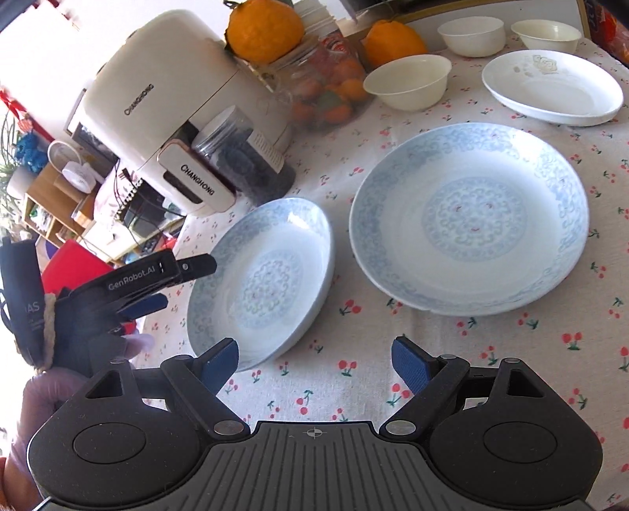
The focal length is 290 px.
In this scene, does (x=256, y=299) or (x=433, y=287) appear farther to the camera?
(x=256, y=299)

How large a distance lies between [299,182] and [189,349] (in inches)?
9.29

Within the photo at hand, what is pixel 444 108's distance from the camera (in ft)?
0.91

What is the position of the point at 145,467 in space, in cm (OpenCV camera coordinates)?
(-3.2, 3.7, 3.9)

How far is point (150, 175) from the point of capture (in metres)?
0.36

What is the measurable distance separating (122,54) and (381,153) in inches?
13.37

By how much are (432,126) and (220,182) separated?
254mm

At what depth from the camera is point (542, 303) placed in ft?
0.46

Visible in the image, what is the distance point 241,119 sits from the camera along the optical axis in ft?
0.93

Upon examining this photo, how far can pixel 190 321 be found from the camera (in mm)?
277

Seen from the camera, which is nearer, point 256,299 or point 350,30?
point 256,299

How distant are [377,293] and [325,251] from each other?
61 millimetres

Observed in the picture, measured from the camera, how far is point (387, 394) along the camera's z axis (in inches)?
6.64

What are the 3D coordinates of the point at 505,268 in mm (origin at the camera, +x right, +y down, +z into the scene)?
(121, -2, 159)

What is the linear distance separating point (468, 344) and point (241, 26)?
0.39 metres

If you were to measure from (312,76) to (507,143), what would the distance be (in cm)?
26.0

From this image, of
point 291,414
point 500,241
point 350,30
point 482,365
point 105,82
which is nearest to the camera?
point 482,365

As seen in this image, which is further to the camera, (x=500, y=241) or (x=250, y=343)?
(x=250, y=343)

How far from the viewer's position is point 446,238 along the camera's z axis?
0.632 feet

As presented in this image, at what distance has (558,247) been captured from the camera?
0.462 feet

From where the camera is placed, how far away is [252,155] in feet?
1.00

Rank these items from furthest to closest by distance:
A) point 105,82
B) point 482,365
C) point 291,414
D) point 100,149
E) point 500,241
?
point 100,149, point 105,82, point 291,414, point 500,241, point 482,365

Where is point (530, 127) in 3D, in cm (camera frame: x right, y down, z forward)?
(20.9, -13.9, 20.2)
